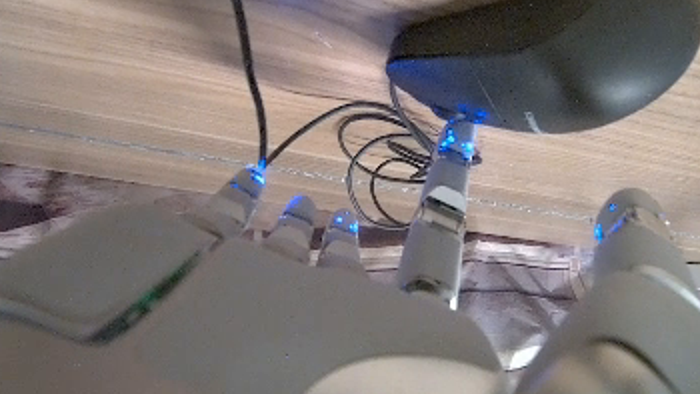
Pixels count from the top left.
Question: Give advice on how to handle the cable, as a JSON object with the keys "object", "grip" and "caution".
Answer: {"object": "cable", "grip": "pinch it gently between two fingertips", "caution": "avoid pulling hard or tightening the loops into a knot"}

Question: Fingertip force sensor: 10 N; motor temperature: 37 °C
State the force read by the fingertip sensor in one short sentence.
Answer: The fingertip force sensor reads 10 N.

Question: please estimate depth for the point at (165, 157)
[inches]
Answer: About 18.1 inches.

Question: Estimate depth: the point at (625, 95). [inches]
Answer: About 5.0 inches.

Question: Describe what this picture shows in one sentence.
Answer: A grey robotic hand with blue lights on its fingertips reaches over a wood-grain surface, near a black computer mouse and its thin, partly coiled cable.

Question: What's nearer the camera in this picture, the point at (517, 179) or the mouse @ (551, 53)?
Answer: The mouse @ (551, 53).

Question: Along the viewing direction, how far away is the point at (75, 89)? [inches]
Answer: About 11.5 inches.

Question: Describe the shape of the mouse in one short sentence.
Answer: It is a rounded, elongated form with a smoothly curved body.

